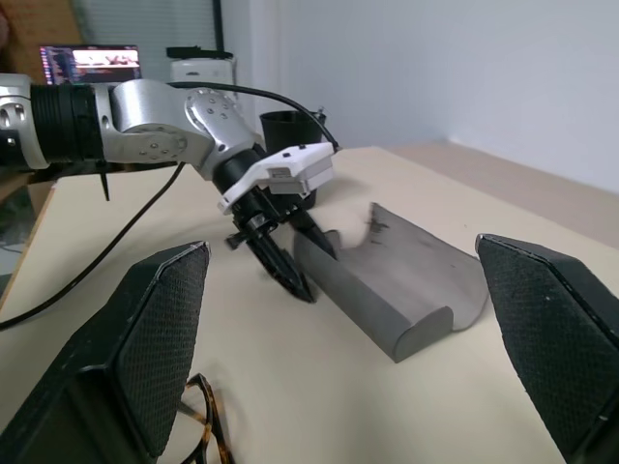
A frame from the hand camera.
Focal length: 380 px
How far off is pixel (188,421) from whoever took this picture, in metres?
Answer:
0.237 metres
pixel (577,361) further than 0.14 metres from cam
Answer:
no
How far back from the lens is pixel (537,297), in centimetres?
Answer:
7.5 centimetres
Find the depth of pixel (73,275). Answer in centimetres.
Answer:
37.5 centimetres
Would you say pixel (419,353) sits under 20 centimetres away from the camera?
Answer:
no
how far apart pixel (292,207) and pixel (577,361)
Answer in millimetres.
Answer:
310 millimetres
